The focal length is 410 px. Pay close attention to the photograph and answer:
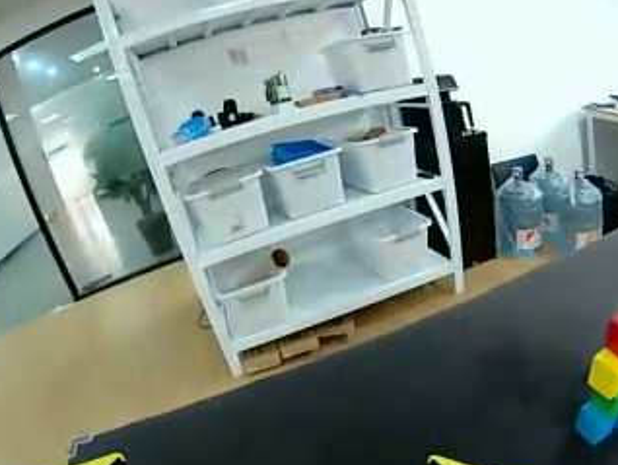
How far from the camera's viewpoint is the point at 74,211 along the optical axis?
9.319 feet

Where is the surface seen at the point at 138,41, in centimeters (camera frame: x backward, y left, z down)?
(-126.7, 57.6, -71.0)

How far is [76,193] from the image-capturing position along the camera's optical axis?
2807 mm

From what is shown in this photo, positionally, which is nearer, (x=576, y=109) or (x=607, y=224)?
(x=607, y=224)

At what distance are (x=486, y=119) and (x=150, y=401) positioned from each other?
2333 mm

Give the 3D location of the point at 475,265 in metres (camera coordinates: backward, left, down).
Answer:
(-2.062, -0.888, 0.147)

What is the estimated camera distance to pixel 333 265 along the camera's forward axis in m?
2.053

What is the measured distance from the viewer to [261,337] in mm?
1659

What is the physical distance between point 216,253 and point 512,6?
2.280m

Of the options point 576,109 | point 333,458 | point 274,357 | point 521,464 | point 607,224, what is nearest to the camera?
point 521,464

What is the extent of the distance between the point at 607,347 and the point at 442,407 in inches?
7.17

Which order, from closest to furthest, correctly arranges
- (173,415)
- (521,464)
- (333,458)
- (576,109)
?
1. (521,464)
2. (333,458)
3. (173,415)
4. (576,109)

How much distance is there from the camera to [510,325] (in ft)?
1.544

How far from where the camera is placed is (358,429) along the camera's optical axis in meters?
0.378

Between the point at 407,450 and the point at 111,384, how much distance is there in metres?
1.902

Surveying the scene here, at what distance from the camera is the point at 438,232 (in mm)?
2002

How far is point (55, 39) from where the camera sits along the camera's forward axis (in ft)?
7.853

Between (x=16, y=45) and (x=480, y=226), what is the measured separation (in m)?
3.318

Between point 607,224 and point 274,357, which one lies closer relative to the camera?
point 274,357

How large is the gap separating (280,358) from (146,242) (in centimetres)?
190.0

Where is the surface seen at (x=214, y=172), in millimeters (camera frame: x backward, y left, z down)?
(-1799, 415, -279)

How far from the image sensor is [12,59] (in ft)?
7.606

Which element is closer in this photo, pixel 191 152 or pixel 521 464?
pixel 521 464
